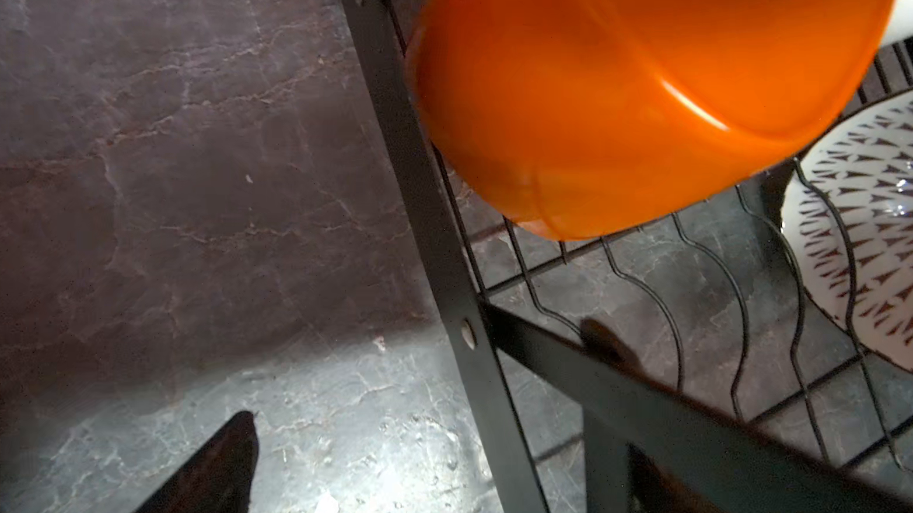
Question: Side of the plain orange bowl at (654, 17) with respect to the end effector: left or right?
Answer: right

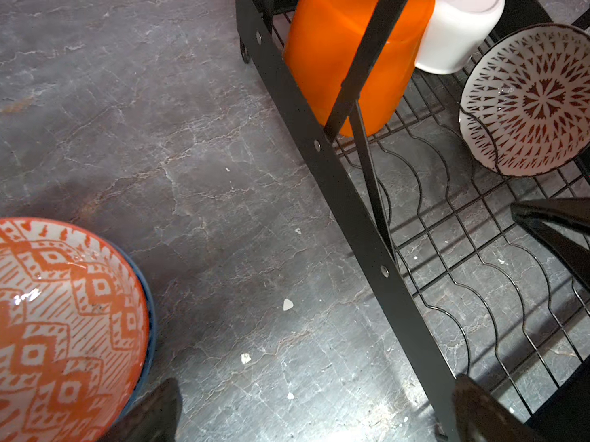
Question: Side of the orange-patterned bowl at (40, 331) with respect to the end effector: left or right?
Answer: left

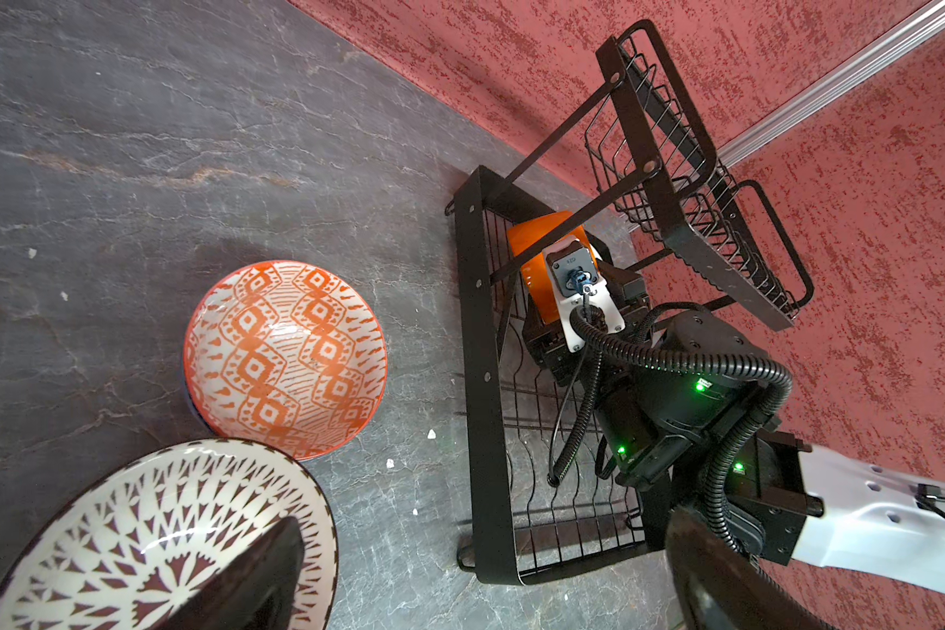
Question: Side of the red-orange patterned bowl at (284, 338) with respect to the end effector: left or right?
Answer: left

